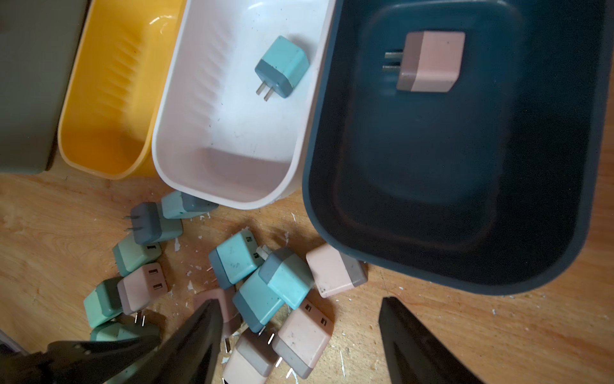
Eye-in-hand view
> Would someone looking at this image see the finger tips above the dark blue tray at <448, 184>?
No
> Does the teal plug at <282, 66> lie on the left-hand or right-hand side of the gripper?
Left
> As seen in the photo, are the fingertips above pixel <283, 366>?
Yes
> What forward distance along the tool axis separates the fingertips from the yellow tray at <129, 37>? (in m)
0.313 meters
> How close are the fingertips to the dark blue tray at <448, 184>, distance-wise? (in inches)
6.8 inches
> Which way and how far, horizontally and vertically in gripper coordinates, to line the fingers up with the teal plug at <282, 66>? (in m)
Left by 0.021 meters, up by 0.093 meters
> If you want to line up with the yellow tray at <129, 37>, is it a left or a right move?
Left
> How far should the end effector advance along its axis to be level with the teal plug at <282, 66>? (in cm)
19.2 centimeters
